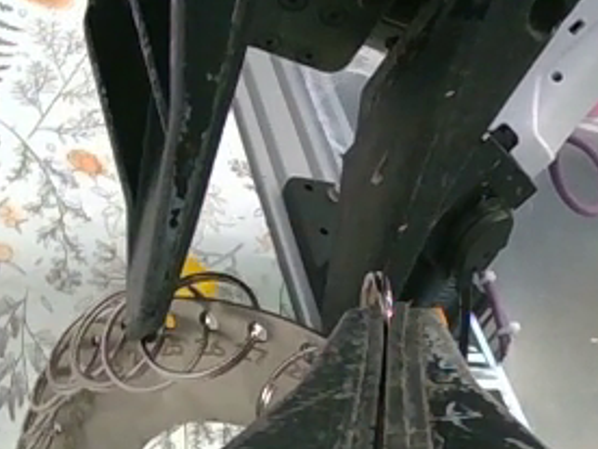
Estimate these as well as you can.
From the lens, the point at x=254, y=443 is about 0.090 metres away.
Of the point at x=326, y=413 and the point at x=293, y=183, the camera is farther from the point at x=293, y=183.
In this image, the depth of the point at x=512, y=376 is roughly 0.575 metres.
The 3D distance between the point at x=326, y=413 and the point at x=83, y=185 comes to 0.467 metres.
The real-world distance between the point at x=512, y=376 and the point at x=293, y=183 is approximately 0.186 metres.
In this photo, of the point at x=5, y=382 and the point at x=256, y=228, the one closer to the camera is the point at x=5, y=382.
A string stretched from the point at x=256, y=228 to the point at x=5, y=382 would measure 0.192 metres.
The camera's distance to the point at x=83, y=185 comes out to 0.545 metres.
